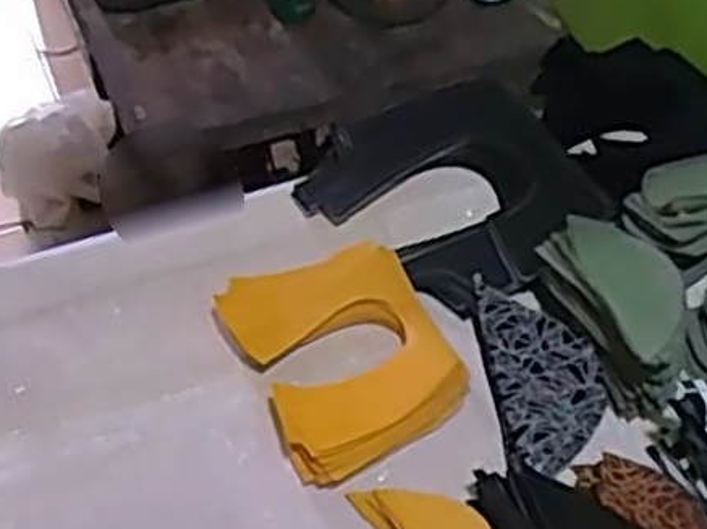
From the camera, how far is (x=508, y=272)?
2.646 feet

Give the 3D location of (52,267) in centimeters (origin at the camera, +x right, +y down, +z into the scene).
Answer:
(-21.7, 0.4, 81.6)

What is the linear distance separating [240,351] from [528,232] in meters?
0.23

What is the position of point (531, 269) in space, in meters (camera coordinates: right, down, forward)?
(0.127, 0.005, 0.806)

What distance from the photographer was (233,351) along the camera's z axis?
76.7 cm

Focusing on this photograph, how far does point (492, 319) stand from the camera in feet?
2.50

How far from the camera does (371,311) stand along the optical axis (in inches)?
30.42

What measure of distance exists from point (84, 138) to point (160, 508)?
4.122 feet

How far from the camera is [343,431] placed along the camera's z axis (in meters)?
0.70

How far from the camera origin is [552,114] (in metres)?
0.91

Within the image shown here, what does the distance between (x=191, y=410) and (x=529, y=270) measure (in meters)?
0.26

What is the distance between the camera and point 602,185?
2.766 feet

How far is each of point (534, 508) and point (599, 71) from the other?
15.82 inches

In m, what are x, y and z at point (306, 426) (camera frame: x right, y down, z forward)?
(-0.030, 0.103, 0.701)

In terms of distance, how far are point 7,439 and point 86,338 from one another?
93mm

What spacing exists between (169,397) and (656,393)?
321mm

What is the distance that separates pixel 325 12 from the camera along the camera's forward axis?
1.02 meters

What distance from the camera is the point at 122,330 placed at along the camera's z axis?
2.591 feet
